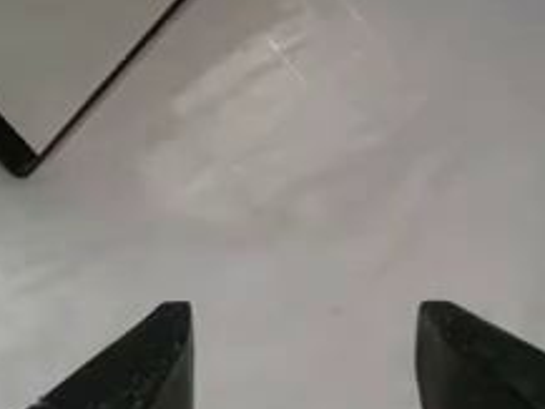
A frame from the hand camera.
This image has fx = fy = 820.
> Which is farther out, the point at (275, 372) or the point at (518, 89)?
It's the point at (518, 89).
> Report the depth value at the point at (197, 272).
It's about 24.8cm away.
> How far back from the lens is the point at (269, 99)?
It's roughly 31.3cm from the lens.
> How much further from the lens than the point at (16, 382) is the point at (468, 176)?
Roughly 19.3cm farther from the camera.
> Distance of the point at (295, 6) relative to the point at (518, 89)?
Straight line: 17.5cm.
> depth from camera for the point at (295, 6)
About 35.6cm.
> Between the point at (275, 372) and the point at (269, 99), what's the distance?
~11.1cm
